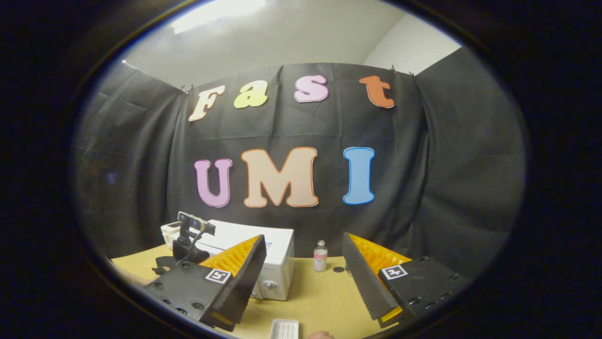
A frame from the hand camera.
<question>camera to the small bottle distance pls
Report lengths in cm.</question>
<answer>53.2 cm</answer>
